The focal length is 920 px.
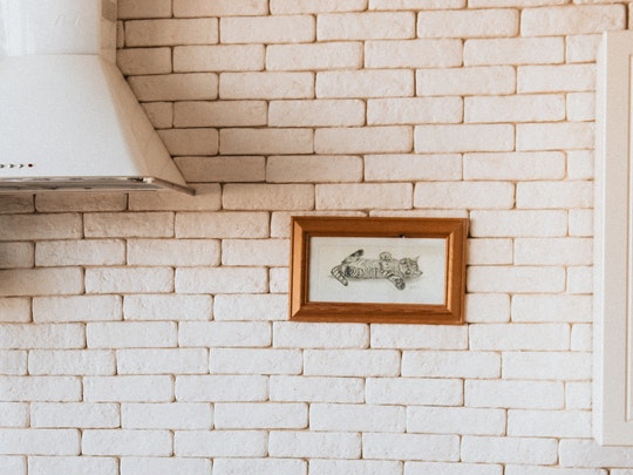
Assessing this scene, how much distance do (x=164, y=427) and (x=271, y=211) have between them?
571 millimetres

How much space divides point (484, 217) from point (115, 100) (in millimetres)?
878

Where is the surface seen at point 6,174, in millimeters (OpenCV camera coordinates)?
(-596, -124, 1706)

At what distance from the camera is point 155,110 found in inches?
84.4

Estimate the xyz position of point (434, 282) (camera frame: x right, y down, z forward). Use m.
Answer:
(0.26, 0.10, 2.16)

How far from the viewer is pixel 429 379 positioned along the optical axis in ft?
7.13

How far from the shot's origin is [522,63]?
2.17m

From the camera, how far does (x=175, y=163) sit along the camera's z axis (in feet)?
6.97

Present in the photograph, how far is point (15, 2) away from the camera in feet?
6.24

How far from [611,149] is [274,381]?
2.87 feet

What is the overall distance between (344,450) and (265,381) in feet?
0.80

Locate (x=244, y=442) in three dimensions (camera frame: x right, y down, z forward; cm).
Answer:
(-17, 48, 216)

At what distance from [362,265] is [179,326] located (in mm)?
449

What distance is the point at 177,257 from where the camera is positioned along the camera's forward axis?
7.03 ft

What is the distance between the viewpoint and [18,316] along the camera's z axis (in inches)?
83.8

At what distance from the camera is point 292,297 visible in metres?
2.14

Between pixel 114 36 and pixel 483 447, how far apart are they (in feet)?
4.19

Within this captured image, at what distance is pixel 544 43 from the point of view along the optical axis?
7.13 feet
